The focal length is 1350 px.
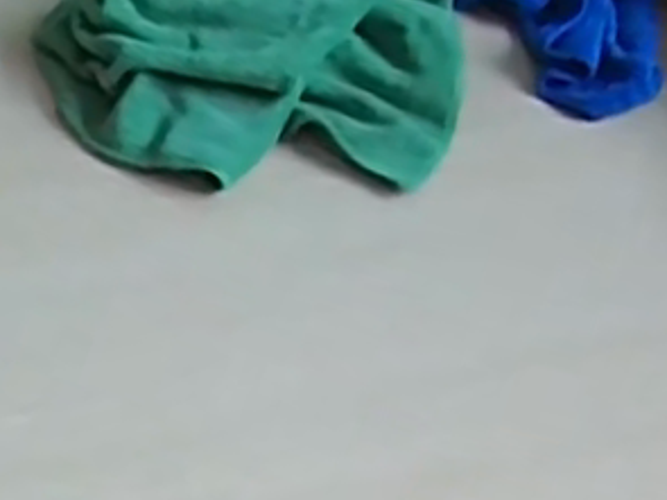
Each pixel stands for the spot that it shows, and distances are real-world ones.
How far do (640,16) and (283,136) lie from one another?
23.4cm

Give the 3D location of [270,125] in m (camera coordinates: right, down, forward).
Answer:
(-0.032, -0.062, 0.683)

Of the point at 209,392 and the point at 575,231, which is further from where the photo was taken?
the point at 575,231

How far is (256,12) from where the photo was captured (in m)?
0.714

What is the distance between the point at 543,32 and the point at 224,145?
8.29 inches

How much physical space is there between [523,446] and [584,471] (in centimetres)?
2.6

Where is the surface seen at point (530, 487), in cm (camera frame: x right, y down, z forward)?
(7.8, 9.4, 53.9)

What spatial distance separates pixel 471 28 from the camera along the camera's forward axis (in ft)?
2.579

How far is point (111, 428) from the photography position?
546 mm

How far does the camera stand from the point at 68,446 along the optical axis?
537 mm

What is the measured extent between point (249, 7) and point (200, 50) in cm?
5.0

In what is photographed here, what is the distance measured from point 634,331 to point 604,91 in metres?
0.187

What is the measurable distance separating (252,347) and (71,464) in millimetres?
97

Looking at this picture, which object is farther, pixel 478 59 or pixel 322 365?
pixel 478 59

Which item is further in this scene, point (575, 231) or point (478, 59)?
point (478, 59)

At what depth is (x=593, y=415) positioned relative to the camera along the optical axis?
56.4 cm

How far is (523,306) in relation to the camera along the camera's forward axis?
2.008 feet

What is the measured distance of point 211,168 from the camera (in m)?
0.657

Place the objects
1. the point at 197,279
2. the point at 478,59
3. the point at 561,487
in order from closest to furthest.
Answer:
the point at 561,487
the point at 197,279
the point at 478,59

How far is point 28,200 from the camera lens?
2.042ft

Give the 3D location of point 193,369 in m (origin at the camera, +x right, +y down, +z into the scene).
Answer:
(-0.060, 0.051, 0.572)

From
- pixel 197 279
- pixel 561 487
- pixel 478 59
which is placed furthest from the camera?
pixel 478 59

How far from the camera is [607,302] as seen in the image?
61.3 cm
